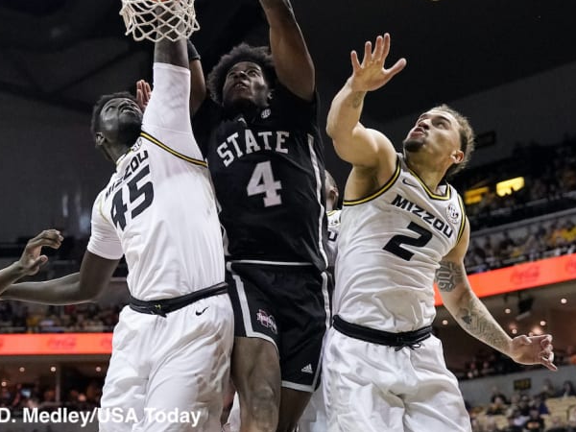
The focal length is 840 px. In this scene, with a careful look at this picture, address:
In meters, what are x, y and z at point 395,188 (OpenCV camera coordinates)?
(0.53, -0.14, 4.16)

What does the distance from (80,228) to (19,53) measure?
18.2 feet

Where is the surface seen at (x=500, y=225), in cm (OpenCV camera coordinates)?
(508, 22, 2009)

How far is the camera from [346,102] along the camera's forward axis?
3.73 m

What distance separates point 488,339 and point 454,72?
58.2ft

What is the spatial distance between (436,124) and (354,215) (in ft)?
2.55

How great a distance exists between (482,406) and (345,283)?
581 inches

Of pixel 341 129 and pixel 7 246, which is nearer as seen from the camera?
pixel 341 129

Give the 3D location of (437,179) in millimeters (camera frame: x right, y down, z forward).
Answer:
(793, -196, 4464)

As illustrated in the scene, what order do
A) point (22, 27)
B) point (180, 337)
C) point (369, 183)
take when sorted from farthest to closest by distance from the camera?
point (22, 27) > point (369, 183) > point (180, 337)

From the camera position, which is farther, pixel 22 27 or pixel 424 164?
pixel 22 27

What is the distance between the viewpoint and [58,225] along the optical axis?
80.9 ft

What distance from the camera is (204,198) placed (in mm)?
3785

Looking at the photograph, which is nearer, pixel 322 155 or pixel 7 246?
pixel 322 155

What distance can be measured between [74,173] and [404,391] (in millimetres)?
22092

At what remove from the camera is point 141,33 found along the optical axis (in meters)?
3.77

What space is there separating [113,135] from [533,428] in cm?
1255

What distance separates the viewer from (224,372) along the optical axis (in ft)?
12.0

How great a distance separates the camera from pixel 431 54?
68.1 ft

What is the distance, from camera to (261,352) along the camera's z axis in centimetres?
379

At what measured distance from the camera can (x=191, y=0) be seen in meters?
3.91

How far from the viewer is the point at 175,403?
343 cm

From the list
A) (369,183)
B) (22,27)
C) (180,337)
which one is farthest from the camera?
(22,27)
